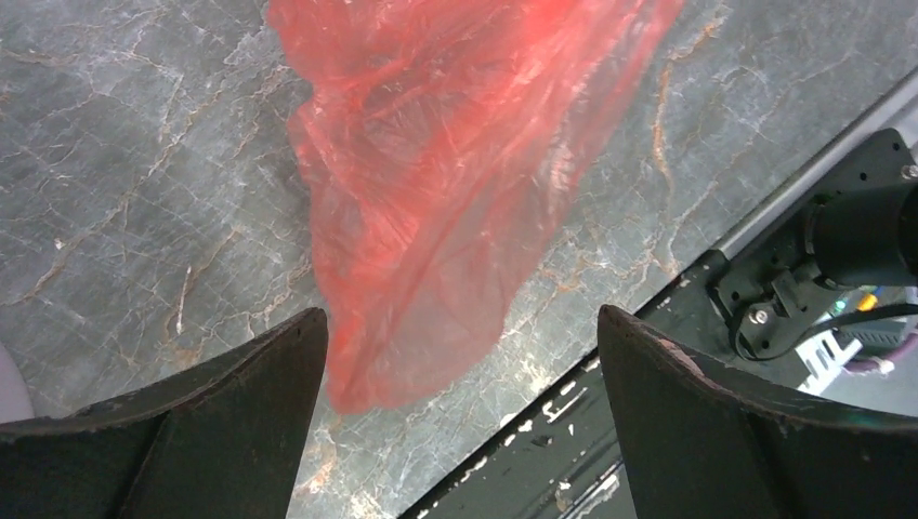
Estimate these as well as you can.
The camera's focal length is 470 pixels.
(1) Please find the distance between the trash bag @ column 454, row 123 and the gripper's fingertips.
Solution: 0.151 meters
